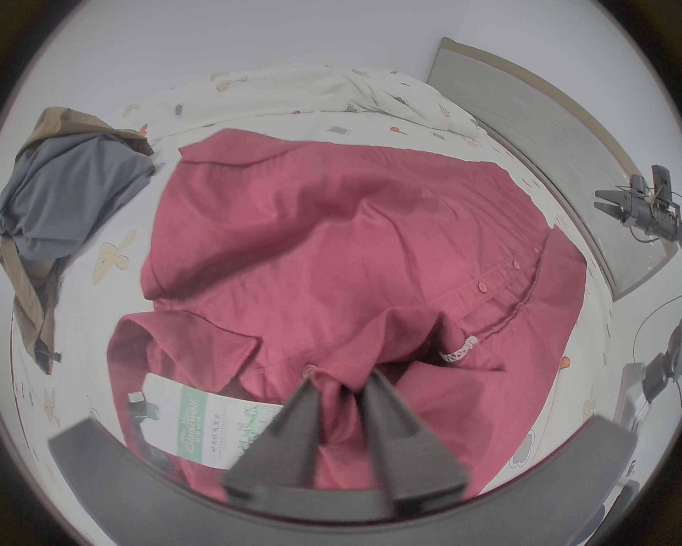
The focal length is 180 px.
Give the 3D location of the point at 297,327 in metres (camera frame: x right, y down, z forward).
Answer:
(-0.031, 0.040, 0.130)

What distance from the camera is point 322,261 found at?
15.6 cm

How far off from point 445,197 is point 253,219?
24.3cm

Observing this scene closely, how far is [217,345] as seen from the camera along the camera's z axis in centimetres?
10.8

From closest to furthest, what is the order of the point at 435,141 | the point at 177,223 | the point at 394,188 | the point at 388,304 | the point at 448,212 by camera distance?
the point at 177,223
the point at 388,304
the point at 394,188
the point at 448,212
the point at 435,141

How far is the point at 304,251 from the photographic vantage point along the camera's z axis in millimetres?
159

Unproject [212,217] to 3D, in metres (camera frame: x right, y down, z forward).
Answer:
(-0.081, -0.035, 0.100)

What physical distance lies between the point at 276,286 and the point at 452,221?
21.8 cm

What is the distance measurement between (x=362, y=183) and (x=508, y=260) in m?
0.217

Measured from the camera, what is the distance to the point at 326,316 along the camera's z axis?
135 mm

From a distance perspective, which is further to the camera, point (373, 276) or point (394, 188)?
point (394, 188)

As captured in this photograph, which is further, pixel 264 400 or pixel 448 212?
pixel 448 212

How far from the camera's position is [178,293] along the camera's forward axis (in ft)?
0.377

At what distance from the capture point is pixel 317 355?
0.396 ft

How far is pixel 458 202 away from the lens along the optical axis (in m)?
0.228

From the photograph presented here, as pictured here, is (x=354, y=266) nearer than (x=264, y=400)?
No

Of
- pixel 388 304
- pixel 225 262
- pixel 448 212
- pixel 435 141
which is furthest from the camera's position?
pixel 435 141

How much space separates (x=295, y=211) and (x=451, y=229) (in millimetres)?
182

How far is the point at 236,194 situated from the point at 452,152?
462 mm

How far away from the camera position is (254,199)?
0.116m

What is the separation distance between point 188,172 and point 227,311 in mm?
105

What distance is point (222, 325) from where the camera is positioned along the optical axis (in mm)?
123

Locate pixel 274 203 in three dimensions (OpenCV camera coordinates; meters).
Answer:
(-0.046, -0.050, 0.121)
